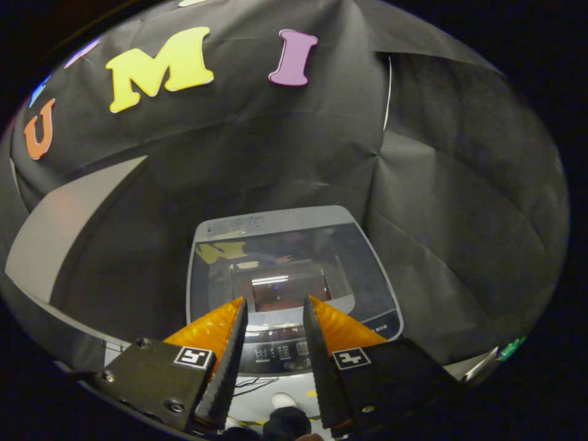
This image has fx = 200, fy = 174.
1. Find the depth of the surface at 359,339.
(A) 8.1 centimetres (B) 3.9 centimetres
A
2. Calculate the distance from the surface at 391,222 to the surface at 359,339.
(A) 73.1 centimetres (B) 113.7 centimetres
A
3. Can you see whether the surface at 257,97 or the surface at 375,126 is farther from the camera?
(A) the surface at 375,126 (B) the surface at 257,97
A
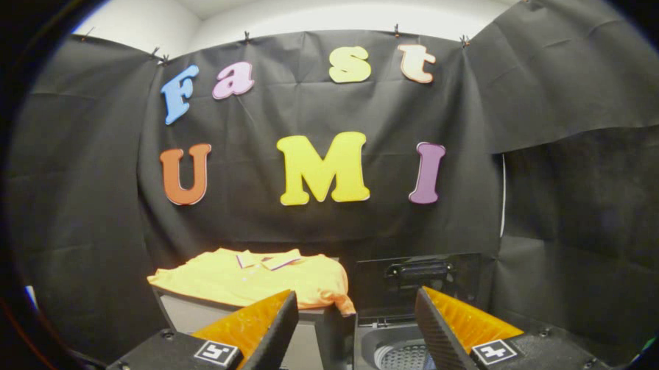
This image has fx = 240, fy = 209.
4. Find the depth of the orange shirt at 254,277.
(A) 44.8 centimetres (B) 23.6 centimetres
A
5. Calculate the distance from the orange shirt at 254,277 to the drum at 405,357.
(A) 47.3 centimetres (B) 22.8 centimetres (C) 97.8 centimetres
A
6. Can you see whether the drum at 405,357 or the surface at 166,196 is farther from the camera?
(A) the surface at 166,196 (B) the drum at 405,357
A
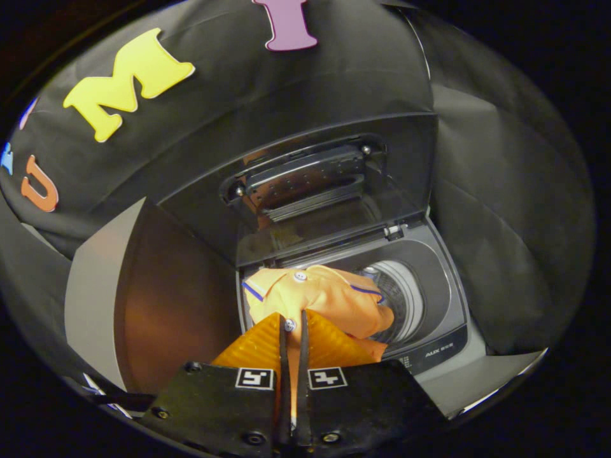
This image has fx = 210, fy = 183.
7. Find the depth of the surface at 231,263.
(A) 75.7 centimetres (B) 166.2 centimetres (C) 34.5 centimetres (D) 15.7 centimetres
C
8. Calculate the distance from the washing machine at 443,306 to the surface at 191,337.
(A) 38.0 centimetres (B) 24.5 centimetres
A
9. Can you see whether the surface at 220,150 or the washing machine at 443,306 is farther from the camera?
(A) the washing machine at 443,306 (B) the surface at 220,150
B
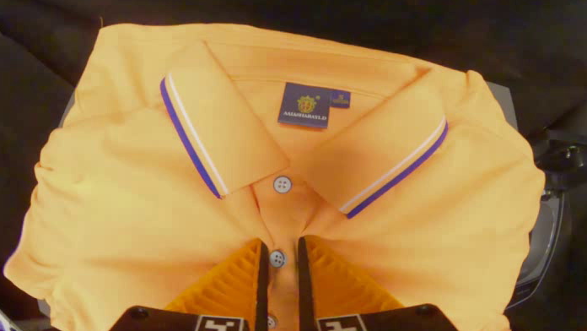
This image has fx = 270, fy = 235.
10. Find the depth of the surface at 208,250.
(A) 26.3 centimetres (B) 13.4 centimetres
B
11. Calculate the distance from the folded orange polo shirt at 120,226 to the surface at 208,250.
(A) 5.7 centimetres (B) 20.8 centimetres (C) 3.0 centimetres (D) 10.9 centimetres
A
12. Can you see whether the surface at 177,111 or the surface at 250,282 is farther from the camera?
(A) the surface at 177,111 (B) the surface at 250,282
A
